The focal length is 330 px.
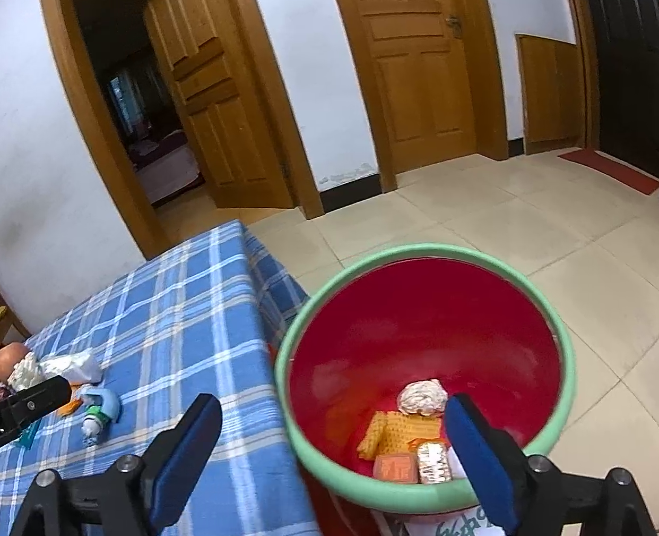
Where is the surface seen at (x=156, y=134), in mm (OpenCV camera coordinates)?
(-2166, -1768, 3490)

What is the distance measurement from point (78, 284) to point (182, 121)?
128.7 centimetres

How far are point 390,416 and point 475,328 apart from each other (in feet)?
0.60

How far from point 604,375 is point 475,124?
73.86 inches

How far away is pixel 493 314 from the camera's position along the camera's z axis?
0.30m

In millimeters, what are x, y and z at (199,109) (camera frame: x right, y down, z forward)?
(-832, -1050, 1823)

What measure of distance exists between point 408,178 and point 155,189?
2590 mm

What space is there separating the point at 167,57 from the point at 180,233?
1.30 metres

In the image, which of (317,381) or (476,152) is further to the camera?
(476,152)

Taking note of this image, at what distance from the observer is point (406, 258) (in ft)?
1.07

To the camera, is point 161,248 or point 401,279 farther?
point 161,248

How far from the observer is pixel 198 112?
6.037ft

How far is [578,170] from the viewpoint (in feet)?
5.29

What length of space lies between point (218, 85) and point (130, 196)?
817 millimetres

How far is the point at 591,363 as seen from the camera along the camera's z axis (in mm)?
652

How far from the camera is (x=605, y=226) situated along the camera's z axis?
3.642 feet

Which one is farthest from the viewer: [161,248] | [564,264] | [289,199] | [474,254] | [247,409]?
[289,199]

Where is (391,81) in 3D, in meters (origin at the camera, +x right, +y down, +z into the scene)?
(0.354, -1.110, 1.671)

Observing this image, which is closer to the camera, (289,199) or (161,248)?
(161,248)

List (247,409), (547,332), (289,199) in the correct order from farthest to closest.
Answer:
(289,199)
(547,332)
(247,409)

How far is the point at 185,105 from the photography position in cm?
185.8

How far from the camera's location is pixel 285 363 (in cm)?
25.9

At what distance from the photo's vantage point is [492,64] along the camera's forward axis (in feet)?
5.09
